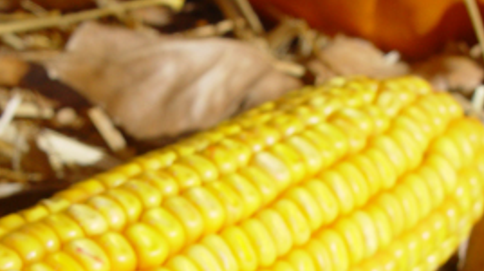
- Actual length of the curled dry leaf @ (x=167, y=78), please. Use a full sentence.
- The span of the curled dry leaf @ (x=167, y=78) along its longest direction is 6.9 cm.
